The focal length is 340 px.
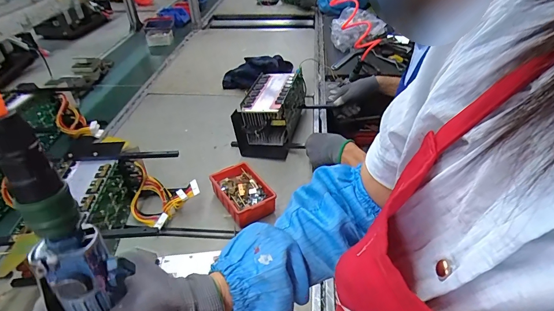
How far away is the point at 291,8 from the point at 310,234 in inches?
83.38

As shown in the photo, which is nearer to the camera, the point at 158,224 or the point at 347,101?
the point at 158,224

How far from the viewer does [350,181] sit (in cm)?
36.0

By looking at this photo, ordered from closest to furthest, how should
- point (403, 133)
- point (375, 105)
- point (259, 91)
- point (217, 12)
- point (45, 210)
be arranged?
point (45, 210) < point (403, 133) < point (259, 91) < point (375, 105) < point (217, 12)

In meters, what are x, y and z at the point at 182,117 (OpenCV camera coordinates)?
(-0.307, -0.123, 1.091)

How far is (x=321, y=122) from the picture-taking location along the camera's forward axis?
1.048 meters

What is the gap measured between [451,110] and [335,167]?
164 millimetres

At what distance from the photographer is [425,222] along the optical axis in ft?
0.699

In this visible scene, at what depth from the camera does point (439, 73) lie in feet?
0.848

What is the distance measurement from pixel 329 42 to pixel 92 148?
1.126m

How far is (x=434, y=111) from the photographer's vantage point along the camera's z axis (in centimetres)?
22.8

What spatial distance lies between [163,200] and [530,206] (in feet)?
2.440

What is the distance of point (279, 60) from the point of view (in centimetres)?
120.2

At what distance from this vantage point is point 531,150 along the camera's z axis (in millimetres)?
152

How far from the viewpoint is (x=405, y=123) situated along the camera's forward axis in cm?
27.0

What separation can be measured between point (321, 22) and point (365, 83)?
1.048m

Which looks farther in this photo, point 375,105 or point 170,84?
point 375,105

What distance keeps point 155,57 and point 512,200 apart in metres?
1.745

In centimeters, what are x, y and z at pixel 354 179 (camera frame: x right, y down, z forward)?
(8.1, 2.5, 35.5)

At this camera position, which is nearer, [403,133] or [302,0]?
[403,133]

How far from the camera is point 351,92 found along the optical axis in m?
1.008

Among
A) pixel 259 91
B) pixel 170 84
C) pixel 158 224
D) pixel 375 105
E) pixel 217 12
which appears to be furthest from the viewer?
pixel 217 12

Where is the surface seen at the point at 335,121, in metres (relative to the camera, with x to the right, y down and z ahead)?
(0.257, -0.148, 1.472)
